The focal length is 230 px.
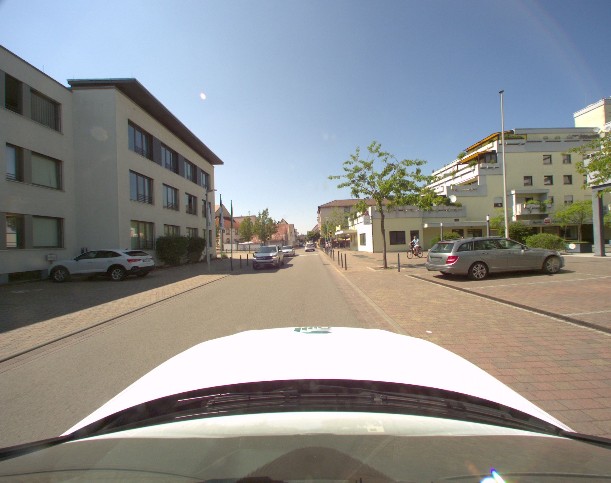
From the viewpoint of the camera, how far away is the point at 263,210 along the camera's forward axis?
39841mm

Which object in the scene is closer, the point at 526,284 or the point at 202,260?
the point at 526,284

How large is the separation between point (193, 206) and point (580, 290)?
2654cm

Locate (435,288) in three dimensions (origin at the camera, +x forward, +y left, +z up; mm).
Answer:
(6957, -3824, -1452)

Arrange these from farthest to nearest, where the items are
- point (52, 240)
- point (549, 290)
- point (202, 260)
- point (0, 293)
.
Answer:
point (202, 260) → point (52, 240) → point (0, 293) → point (549, 290)

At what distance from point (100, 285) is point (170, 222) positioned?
9.98 metres

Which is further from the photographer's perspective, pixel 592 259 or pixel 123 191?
pixel 123 191

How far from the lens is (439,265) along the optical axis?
8302 mm

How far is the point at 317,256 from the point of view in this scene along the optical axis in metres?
28.3

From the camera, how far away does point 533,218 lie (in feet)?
97.2

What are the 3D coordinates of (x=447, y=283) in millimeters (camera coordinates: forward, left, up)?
(7699, -4655, -1427)

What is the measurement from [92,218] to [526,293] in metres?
20.4

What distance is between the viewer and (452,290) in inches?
261

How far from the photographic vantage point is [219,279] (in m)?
11.1

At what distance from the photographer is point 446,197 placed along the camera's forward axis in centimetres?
2916

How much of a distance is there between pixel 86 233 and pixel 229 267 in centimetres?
845

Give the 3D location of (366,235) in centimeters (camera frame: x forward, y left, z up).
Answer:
(2875, -712, 64)

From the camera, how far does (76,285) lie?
394 inches

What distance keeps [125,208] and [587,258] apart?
25380 millimetres

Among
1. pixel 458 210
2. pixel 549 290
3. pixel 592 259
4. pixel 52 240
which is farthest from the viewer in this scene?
pixel 458 210

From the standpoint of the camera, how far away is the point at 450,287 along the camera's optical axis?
7.02 meters

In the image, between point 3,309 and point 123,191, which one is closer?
point 3,309

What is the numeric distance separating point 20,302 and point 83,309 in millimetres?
3026
